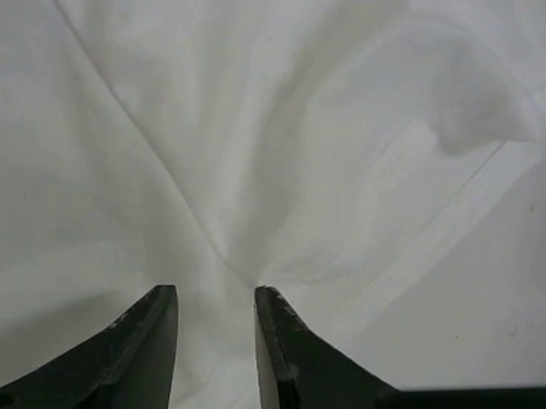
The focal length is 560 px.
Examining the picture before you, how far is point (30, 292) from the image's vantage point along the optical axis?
14.9 centimetres

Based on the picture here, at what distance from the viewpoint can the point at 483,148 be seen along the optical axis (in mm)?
252

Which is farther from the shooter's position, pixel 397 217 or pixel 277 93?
pixel 397 217

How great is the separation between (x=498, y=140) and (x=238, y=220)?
0.447 ft

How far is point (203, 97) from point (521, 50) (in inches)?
6.41

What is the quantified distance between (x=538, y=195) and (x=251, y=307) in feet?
0.549

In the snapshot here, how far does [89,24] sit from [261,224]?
0.270 ft

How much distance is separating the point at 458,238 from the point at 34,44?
0.187m

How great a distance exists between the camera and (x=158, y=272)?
0.556 ft

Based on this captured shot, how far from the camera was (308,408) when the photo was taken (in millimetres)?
70

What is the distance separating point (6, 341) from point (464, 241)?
19.1 cm

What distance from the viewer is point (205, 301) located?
17.9cm

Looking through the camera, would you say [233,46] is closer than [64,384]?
No

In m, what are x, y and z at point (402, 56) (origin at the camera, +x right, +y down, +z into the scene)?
(0.049, -0.056, 0.218)

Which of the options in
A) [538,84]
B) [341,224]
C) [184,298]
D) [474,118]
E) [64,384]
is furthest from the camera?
[538,84]

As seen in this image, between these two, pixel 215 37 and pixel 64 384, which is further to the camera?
pixel 215 37

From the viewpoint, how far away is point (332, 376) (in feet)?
0.280

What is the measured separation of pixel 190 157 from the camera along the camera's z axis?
0.173m

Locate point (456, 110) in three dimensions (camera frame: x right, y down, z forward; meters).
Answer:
(0.076, -0.039, 0.239)

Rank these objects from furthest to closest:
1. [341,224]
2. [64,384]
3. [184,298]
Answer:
[341,224]
[184,298]
[64,384]

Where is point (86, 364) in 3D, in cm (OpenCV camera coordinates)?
(-3.1, 2.6, 8.8)

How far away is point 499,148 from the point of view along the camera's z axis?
10.15 inches

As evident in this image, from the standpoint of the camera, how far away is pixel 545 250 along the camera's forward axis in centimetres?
28.8
